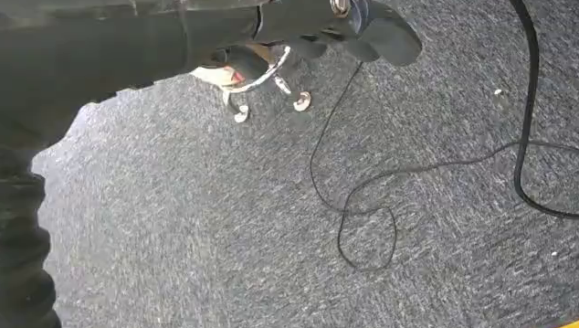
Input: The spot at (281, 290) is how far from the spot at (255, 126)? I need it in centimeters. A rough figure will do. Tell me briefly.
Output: Roughly 42 centimetres in a straight line.
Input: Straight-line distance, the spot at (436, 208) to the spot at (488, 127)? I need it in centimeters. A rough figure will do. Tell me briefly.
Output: ~16 centimetres
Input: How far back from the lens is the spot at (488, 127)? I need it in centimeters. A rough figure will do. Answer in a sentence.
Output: The spot at (488, 127) sits about 62 centimetres away.
